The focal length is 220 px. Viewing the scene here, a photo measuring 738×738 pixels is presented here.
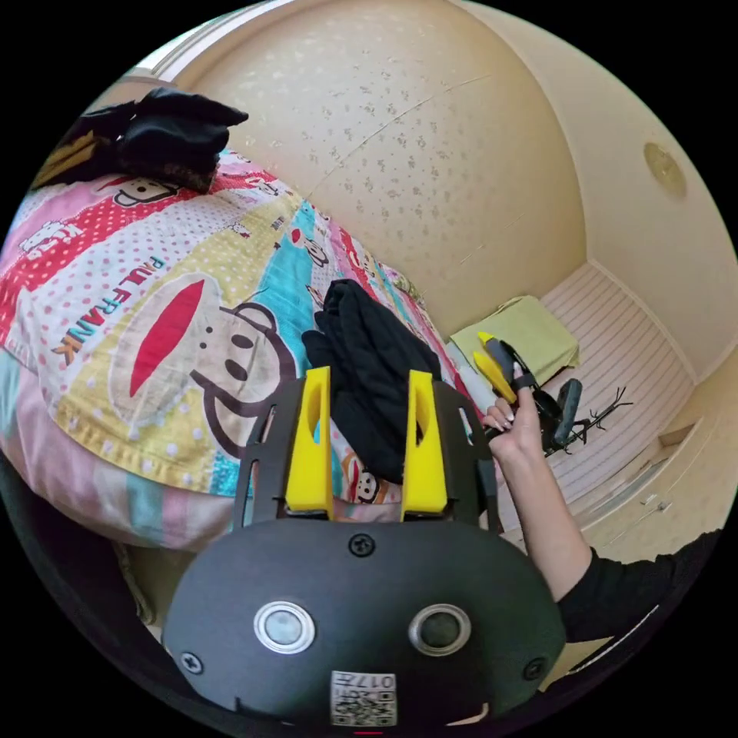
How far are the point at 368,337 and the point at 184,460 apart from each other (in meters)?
0.19

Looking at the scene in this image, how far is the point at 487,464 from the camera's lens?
73 millimetres

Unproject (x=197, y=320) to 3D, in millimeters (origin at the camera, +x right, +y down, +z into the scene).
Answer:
(-159, -53, 157)

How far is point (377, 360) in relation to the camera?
0.702ft

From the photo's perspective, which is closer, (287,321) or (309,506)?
(309,506)

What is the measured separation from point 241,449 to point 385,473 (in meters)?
0.13

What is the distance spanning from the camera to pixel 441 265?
139.6 cm

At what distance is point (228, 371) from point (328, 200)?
4.347 ft

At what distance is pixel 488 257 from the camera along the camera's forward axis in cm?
138.0

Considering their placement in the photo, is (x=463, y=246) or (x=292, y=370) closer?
(x=292, y=370)

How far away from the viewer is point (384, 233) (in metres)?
1.19

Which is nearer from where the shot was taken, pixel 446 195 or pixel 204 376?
pixel 204 376

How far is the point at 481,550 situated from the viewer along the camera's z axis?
42 mm

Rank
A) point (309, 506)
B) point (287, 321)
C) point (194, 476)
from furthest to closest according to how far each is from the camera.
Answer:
point (287, 321), point (194, 476), point (309, 506)

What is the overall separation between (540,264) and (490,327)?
31.90 inches

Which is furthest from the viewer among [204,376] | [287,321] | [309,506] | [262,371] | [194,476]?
[287,321]

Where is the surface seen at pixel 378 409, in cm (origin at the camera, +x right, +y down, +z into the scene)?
(0.7, 2.9, 20.2)

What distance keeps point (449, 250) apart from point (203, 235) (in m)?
1.53

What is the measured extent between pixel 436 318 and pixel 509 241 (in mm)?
901

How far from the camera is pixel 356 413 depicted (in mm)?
209

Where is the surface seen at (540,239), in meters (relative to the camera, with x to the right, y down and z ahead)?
(1.452, -1.188, 1.272)

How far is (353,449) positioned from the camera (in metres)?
0.20

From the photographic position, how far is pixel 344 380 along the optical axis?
0.760 ft
